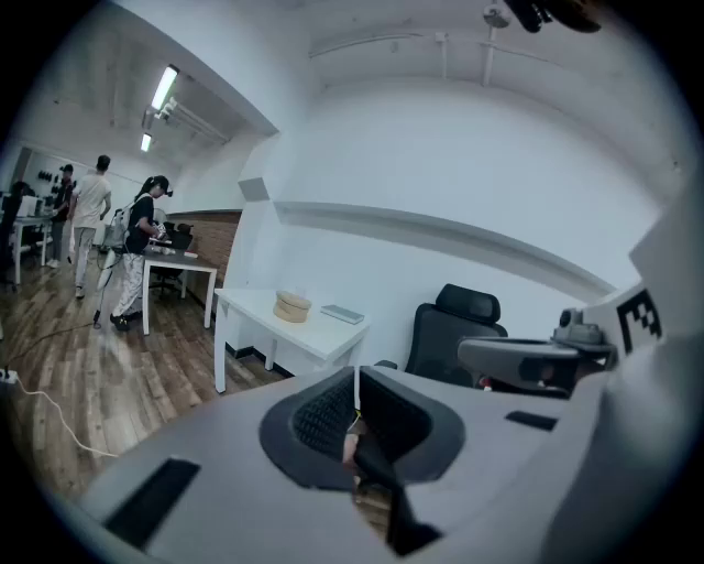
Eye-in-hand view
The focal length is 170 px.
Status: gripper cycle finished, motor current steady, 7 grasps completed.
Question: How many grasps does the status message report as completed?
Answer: 7 grasps

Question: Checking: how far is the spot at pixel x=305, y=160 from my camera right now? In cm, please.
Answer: 119.7 cm

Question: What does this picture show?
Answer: A wide-angle view from a gripper shows a white-walled room with tables, an office chair and several people standing in the background.

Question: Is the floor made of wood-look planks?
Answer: Yes, it is.

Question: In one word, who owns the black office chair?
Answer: Unknown

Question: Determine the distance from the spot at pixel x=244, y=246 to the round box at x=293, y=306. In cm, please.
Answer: 104.7 cm

